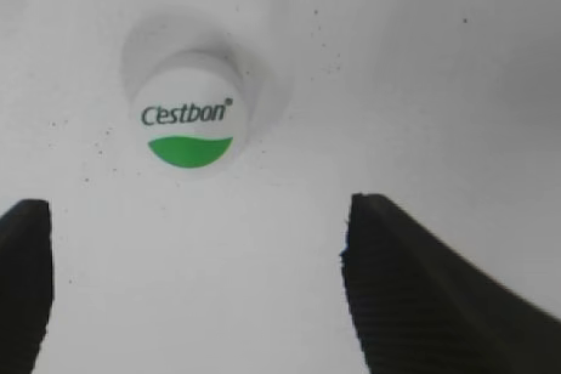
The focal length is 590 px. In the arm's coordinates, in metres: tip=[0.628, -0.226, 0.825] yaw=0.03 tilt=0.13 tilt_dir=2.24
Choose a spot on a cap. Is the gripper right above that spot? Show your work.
Cap: pixel (188, 119)
Going straight down, the gripper lands at: (207, 182)
Error right in the image: about -0.004 m
Error up in the image: about 0.020 m
Image right, in the arm's axes = (cos(yaw), sin(yaw)) = (cos(0.03), sin(0.03)) = (1.000, 0.030)
Image up, in the arm's axes = (-sin(yaw), cos(yaw)) = (-0.030, 1.000)
Move = error right * image right + error up * image up = -0.004 * (1.000, 0.030) + 0.020 * (-0.030, 1.000) = (-0.005, 0.020) m
Target = tip + move = (0.628, -0.226) + (-0.005, 0.020) = (0.623, -0.206) m
Distance to move = sqrt((-0.005)^2 + 0.020^2) = 0.021 m
Lined up (within 0.02 m)? 0.021 >= 0.02, so no
